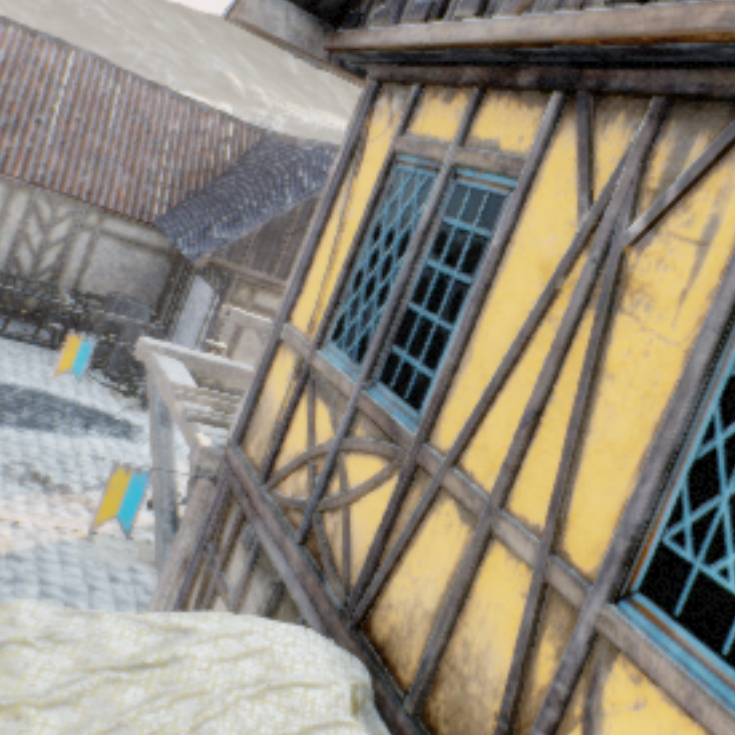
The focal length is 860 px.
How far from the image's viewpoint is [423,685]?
3570mm

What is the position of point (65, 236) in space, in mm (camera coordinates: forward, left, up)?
(19722, 6363, 2911)

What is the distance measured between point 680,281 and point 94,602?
27.9ft

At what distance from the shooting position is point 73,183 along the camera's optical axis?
64.0 ft

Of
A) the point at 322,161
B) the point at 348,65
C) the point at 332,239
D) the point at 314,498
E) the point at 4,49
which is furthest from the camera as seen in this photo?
the point at 4,49

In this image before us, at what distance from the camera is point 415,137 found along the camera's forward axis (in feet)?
16.7

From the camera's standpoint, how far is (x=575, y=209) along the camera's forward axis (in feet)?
11.6

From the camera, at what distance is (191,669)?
337 cm

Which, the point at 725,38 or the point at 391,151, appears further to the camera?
the point at 391,151

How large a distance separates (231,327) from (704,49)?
15.1 m

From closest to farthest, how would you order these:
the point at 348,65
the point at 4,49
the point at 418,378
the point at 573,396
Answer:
1. the point at 573,396
2. the point at 418,378
3. the point at 348,65
4. the point at 4,49

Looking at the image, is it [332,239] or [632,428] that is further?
[332,239]

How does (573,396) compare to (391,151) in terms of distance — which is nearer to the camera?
(573,396)

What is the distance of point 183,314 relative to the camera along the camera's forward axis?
19.4 m

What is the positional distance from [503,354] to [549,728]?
1529mm

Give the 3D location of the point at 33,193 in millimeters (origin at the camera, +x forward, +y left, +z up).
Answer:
(19254, 6865, 3738)

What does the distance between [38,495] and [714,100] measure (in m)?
10.8

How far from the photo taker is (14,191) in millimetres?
19097

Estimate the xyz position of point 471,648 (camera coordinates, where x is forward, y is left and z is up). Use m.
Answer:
(3.41, -0.43, -1.10)

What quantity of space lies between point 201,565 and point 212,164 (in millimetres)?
17078

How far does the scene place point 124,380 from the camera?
1757 cm

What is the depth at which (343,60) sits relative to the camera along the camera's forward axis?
20.1ft

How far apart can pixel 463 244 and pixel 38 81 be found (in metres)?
18.8
